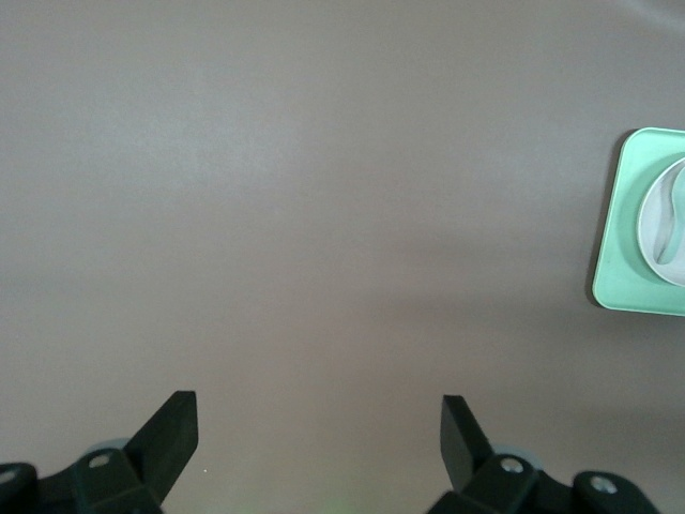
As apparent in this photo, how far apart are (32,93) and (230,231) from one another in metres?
0.321

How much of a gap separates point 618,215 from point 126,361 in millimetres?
759

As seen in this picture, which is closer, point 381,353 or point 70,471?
point 70,471

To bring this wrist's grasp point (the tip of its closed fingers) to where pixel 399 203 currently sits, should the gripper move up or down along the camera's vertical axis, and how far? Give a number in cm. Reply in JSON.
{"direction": "up", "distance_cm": 14.5}

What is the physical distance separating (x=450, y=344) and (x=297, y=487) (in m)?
0.337

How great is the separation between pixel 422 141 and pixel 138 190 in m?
0.406

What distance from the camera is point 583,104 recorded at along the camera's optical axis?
578 millimetres

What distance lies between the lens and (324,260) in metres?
0.605

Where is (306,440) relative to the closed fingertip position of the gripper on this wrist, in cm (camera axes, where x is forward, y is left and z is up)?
(48.6, 5.1, -21.9)

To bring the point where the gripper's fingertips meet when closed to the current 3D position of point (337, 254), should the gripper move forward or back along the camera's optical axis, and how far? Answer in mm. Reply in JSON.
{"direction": "forward", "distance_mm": 440}

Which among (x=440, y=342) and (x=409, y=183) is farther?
(x=440, y=342)

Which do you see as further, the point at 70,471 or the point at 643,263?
the point at 643,263

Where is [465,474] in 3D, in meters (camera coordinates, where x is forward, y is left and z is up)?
(0.119, -0.035, -0.062)

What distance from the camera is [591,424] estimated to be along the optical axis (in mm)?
656

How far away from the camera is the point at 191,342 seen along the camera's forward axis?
2.036 feet

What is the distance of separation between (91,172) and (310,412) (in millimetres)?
474

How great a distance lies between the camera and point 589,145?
1.927ft

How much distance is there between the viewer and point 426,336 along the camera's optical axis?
2.057ft

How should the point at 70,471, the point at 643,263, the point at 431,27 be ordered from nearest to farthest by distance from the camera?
the point at 70,471, the point at 431,27, the point at 643,263

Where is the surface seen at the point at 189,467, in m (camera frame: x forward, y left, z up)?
(0.654, 0.248, -0.327)

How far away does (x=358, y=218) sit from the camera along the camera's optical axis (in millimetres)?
596

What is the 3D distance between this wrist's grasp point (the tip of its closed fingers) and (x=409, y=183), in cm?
47.1

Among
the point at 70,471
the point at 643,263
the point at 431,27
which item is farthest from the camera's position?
the point at 643,263

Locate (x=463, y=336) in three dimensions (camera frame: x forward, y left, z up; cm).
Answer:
(62.8, -17.9, -11.4)

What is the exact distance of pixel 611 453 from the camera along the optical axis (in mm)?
665

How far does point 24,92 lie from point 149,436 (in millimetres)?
643

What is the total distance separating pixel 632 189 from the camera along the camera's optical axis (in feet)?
1.947
